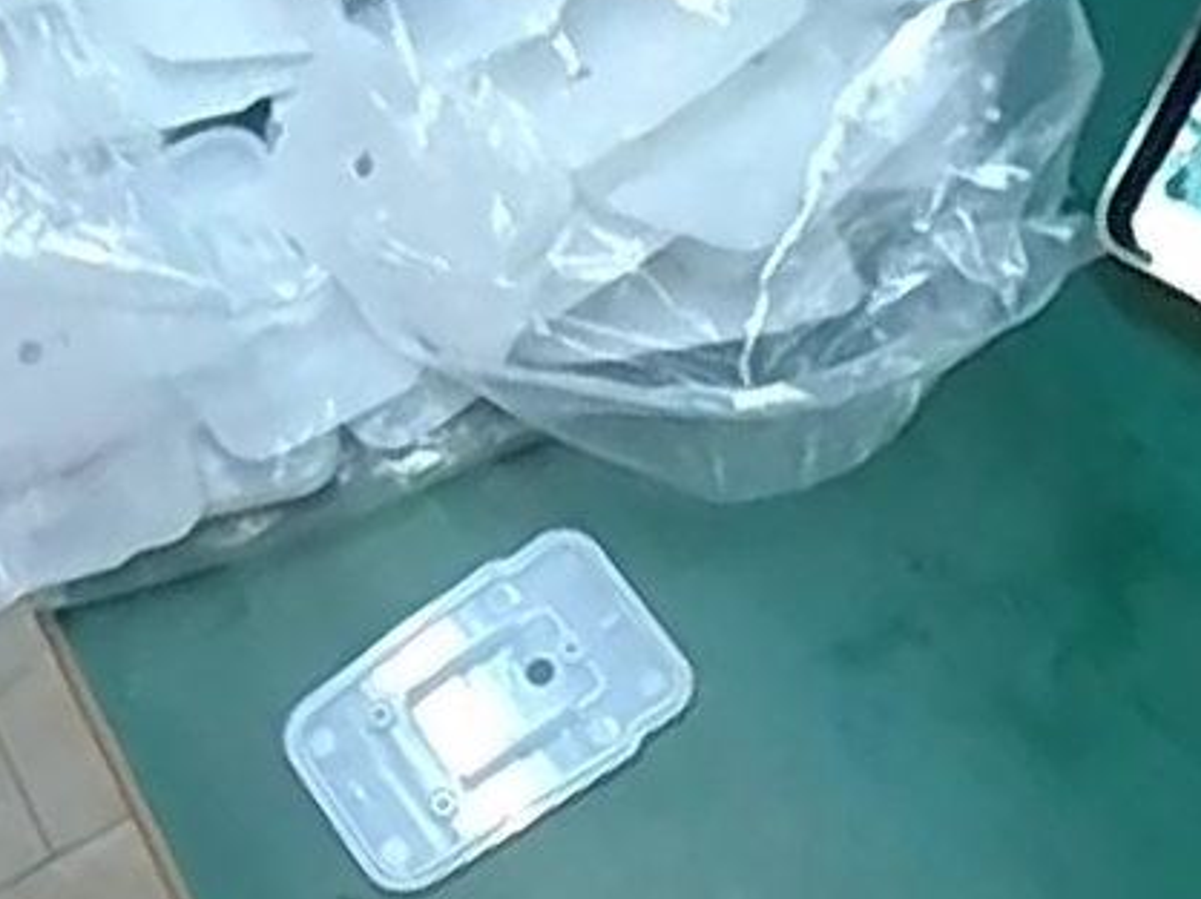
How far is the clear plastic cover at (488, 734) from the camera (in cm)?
37.6
